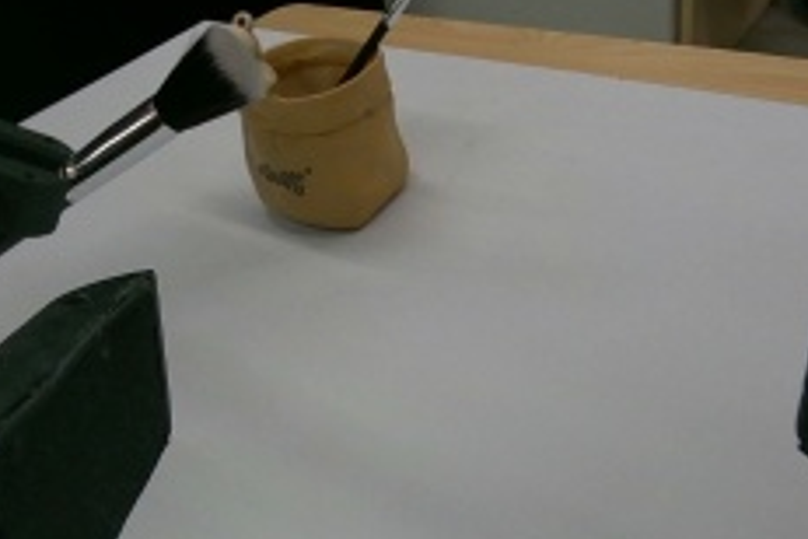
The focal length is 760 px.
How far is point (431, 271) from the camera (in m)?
0.352
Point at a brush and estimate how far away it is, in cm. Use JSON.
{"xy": [218, 78], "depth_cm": 22.5}
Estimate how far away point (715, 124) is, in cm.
40.7
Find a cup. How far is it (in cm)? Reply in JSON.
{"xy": [327, 148], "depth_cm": 35.9}
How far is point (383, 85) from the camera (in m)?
0.364
